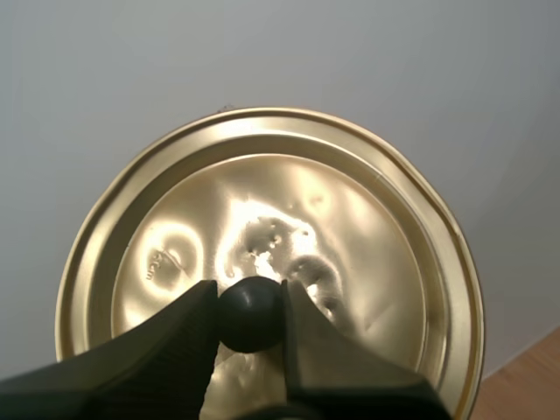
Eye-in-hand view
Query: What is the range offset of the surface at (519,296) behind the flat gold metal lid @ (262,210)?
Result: 32.1 centimeters
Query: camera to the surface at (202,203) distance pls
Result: 14.7 centimeters
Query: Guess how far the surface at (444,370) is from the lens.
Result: 13.1 centimeters
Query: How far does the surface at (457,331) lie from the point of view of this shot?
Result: 13.1 centimeters
